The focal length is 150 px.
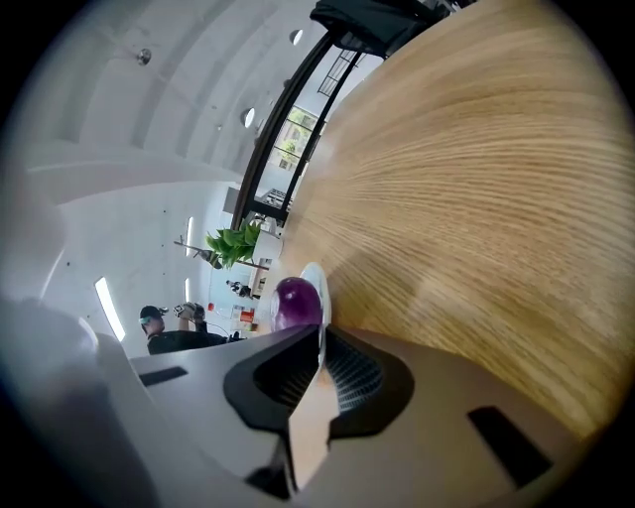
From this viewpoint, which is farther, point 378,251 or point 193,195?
point 193,195

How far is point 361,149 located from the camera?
0.652 feet

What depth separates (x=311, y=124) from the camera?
538.4cm

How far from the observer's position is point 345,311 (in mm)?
139

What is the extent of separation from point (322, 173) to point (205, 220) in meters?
5.50

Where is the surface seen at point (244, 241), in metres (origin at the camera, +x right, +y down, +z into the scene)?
(-0.260, -0.037, 0.482)

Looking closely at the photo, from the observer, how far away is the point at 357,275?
13.8 cm

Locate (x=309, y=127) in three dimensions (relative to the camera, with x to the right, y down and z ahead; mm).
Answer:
(-485, -5422, 5389)

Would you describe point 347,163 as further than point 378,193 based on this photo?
Yes

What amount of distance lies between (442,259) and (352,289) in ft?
0.27

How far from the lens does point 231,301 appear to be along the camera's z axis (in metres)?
5.82

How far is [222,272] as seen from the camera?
5282 millimetres

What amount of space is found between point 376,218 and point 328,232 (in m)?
0.10

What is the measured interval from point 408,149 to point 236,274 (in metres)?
6.44

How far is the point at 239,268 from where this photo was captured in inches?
214.52

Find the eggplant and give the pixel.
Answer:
(295, 302)

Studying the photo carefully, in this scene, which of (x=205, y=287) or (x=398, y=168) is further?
(x=205, y=287)

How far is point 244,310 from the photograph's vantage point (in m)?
0.54
